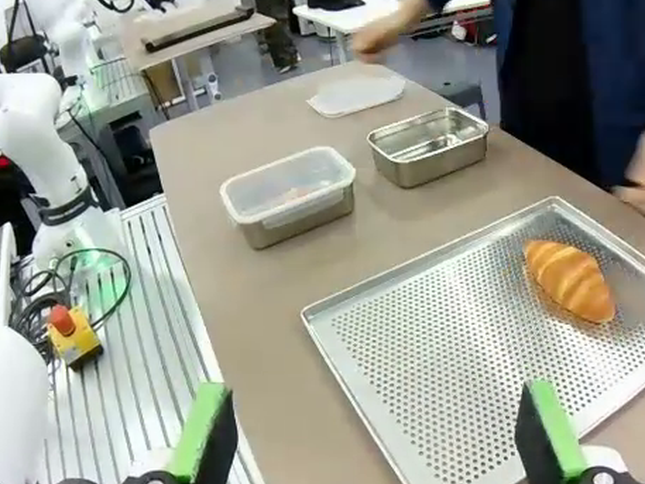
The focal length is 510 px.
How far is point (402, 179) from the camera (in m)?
0.782
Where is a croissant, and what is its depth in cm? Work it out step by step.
Position in the image: (570, 280)
Opposite edges: (556, 307), (584, 251)
Span in the image = sqrt((584 - 556)^2 + (307 - 251)^2) = 63 px
Actual span ≈ 7.2 cm
Depth = focal length * actual span / span in the image = 510 * 7.2 / 63 = 58.3 cm
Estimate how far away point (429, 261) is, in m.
0.654
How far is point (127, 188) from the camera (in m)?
2.093
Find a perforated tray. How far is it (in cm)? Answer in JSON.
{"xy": [460, 376], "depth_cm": 51.5}
